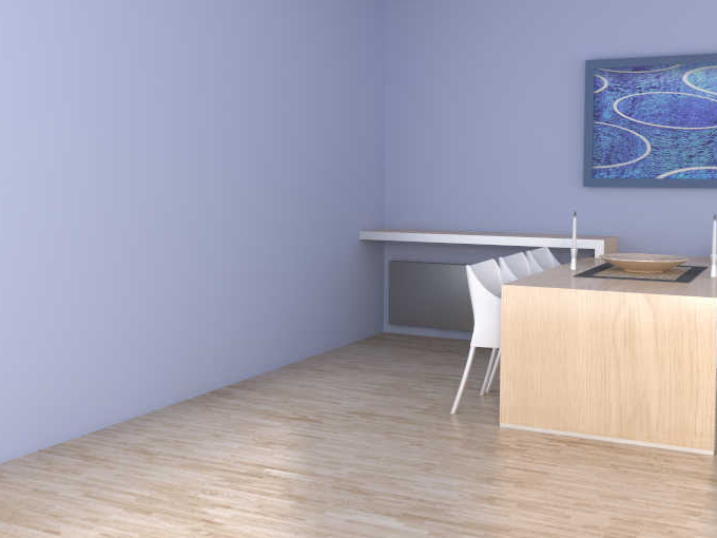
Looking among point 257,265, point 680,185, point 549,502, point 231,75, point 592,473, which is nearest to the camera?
point 549,502

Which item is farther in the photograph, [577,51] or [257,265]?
[577,51]

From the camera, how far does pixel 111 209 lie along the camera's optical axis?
4588 millimetres

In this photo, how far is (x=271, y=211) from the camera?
235 inches

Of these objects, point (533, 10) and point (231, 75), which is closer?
point (231, 75)

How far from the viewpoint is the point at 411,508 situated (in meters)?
3.59

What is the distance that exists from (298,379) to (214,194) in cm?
128

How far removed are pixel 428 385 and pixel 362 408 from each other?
717 millimetres

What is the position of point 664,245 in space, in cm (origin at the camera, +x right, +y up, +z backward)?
(214, 17, -662)

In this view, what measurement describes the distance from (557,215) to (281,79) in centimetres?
233

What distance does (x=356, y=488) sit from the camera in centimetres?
381

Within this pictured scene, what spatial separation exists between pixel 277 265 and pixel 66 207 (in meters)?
1.96

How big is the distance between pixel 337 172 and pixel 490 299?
2.20 metres

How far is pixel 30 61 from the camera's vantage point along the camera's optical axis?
405cm

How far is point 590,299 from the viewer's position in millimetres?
4536

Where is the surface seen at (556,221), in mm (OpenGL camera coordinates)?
(1454, 356, -6934)

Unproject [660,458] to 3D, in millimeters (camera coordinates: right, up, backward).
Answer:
(1352, -845, -4296)

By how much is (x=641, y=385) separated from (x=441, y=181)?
316 centimetres

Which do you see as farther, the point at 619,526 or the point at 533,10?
the point at 533,10

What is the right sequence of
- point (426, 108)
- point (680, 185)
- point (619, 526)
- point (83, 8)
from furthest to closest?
point (426, 108) > point (680, 185) > point (83, 8) > point (619, 526)

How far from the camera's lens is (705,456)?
434 cm

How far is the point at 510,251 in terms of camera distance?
711cm

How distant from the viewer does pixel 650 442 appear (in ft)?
14.7
